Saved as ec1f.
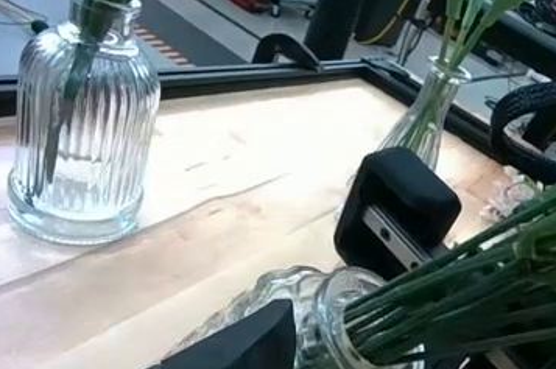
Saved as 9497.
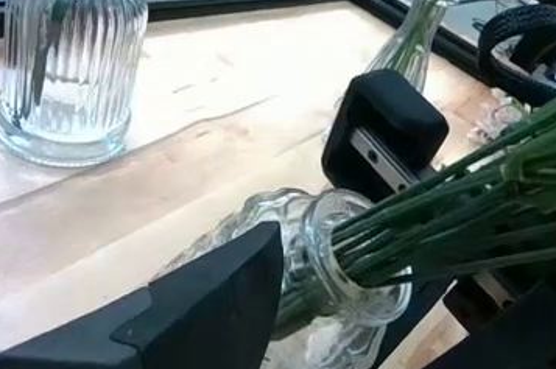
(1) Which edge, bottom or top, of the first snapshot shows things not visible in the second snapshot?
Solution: top
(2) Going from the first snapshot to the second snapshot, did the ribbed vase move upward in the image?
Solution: yes
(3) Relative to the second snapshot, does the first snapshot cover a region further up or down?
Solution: up
